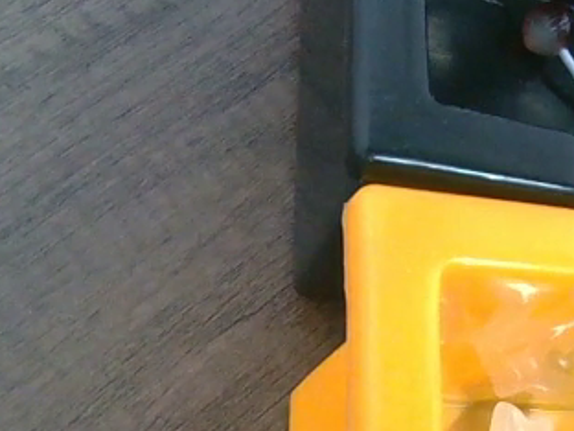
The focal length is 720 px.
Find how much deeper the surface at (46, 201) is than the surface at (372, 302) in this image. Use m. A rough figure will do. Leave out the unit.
0.08
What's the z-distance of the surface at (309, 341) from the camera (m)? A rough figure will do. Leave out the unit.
0.16
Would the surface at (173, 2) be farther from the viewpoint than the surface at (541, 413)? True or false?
True
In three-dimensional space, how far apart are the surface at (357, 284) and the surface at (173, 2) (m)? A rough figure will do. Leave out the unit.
0.13
